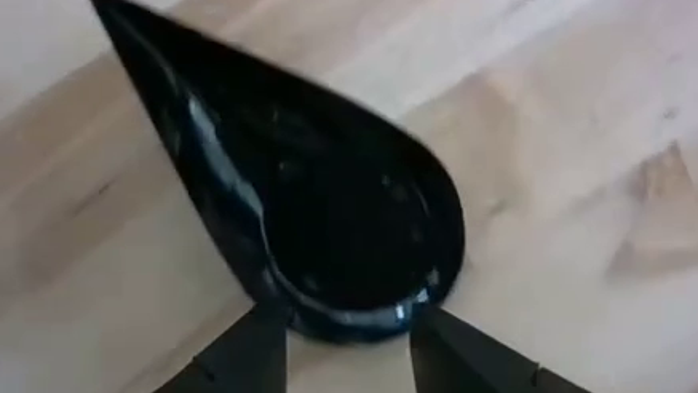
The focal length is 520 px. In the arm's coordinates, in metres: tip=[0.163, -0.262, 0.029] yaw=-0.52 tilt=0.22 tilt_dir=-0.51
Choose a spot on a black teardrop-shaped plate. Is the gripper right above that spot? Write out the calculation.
Black teardrop-shaped plate: pixel (320, 194)
Spot straight below the gripper: (343, 302)
Gap right in the image ≈ -0.005 m
Gap up in the image ≈ 0.026 m
Image right, in the arm's axes = (cos(yaw), sin(yaw)) = (cos(-0.52), sin(-0.52)) = (0.868, -0.497)
Image up, in the arm's axes = (-sin(yaw), cos(yaw)) = (0.497, 0.868)
Move = gap right * image right + gap up * image up = -0.005 * (0.868, -0.497) + 0.026 * (0.497, 0.868) = (0.009, 0.025) m
Goal = tip + move = (0.163, -0.262) + (0.009, 0.025) = (0.172, -0.237) m
Distance to move = sqrt(0.009^2 + 0.025^2) = 0.027 m
Lined up (within 0.02 m)? 0.027 >= 0.02, so no
